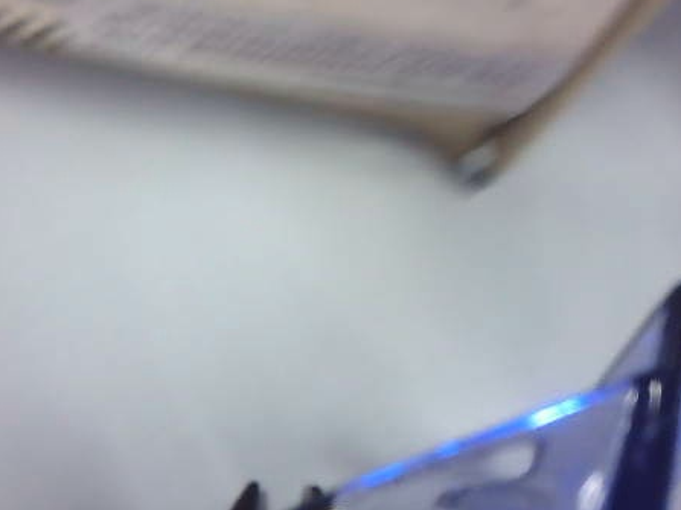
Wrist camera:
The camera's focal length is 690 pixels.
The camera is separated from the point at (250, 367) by 7.0 in.
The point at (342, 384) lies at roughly 7.2 in from the camera.
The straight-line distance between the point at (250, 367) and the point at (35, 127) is 3.4 in.
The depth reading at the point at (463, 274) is 8.0 in.
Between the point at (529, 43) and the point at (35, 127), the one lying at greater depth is the point at (35, 127).
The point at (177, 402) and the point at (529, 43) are 4.6 in apart.
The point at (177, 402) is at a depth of 6.7 in.
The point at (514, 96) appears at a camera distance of 6.7 in.
